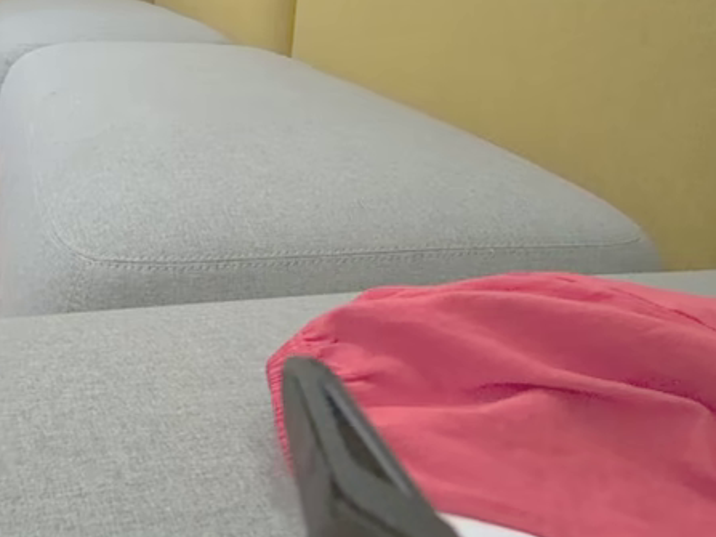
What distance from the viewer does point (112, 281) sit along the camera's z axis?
22.76 inches

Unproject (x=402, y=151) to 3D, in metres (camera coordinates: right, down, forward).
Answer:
(0.039, -0.113, 0.815)

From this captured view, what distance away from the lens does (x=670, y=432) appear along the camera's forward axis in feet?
0.96

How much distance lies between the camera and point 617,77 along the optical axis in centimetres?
92.1

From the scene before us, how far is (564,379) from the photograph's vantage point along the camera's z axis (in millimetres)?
286

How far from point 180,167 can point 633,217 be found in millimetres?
467

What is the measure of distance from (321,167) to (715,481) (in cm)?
50.6

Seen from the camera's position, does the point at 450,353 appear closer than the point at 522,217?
Yes

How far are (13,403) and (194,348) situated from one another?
0.10 metres

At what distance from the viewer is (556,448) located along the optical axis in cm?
27.2

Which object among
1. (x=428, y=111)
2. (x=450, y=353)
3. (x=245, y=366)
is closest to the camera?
(x=450, y=353)

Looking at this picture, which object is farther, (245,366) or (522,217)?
(522,217)

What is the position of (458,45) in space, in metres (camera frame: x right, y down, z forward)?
(0.127, -0.300, 1.164)

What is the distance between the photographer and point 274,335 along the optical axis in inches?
15.34

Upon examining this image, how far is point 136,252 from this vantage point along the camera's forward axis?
1.937ft

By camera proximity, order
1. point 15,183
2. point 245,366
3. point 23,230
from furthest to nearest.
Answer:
1. point 15,183
2. point 23,230
3. point 245,366

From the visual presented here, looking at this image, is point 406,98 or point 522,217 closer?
point 522,217

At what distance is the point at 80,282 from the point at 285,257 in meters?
0.16

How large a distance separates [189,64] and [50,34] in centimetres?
63.0

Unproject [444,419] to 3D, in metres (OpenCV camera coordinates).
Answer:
(0.025, 0.046, 0.253)

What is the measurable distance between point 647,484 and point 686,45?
663 mm

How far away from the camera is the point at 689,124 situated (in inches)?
33.31

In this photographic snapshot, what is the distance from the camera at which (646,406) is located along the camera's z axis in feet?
0.96
